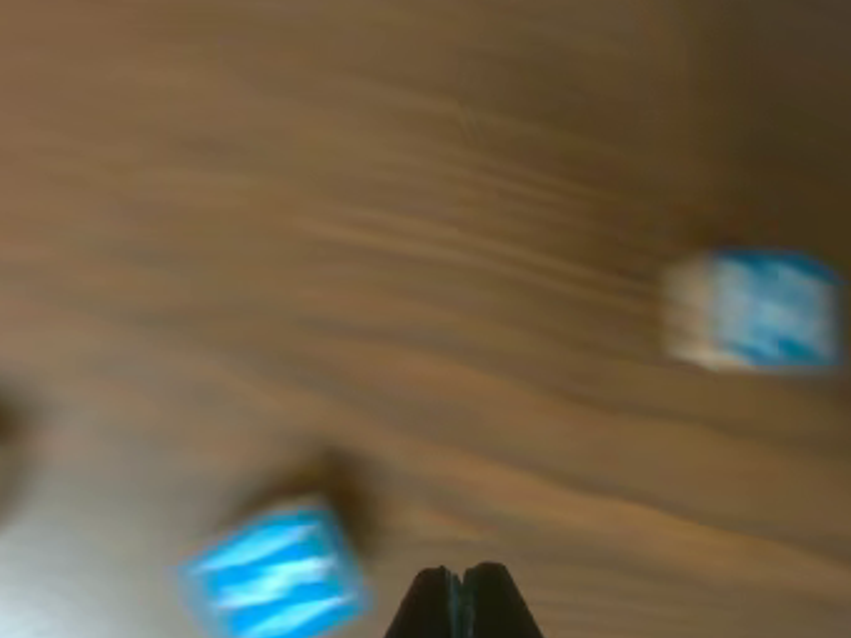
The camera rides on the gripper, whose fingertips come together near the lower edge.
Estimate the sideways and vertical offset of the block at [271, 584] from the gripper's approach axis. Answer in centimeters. Move the gripper 4.5 cm left and 7.2 cm down.
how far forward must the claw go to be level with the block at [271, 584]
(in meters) 0.087 m.
